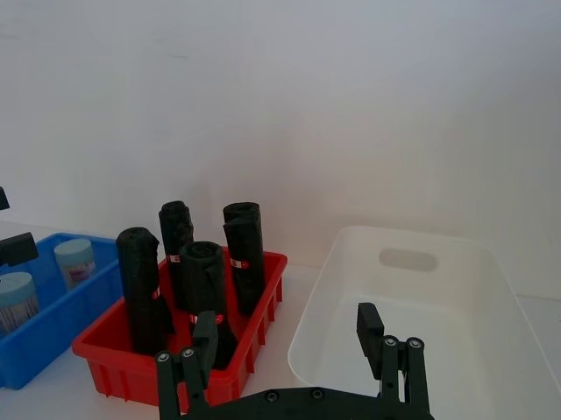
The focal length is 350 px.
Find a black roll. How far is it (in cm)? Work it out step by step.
Location: (242, 216)
Endpoints: (230, 260), (262, 257)
Size in pixels = sqrt((262 - 230)^2 + (260 - 257)^2) = 32 px
Physical size: about 4.2 cm
Distance from the camera = focal length * physical size / size in pixels = 350 * 4.2 / 32 = 45.9 cm
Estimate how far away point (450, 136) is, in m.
0.484
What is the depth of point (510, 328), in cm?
33.9
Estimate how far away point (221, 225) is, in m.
0.649
